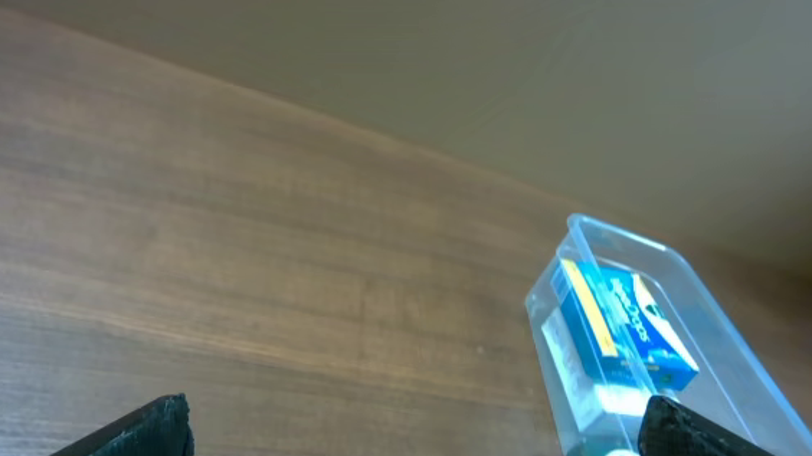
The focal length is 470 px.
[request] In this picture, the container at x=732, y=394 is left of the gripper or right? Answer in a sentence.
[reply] Compared with the jaws, the container at x=732, y=394 is off to the right.
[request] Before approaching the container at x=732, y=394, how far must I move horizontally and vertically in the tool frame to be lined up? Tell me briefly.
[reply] Move 9.5 in to the right and 7.1 in down.
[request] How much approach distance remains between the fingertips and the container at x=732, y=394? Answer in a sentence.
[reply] Along the gripper's pointing direction, the container at x=732, y=394 lies ahead of the fingertips by 7.9 in.
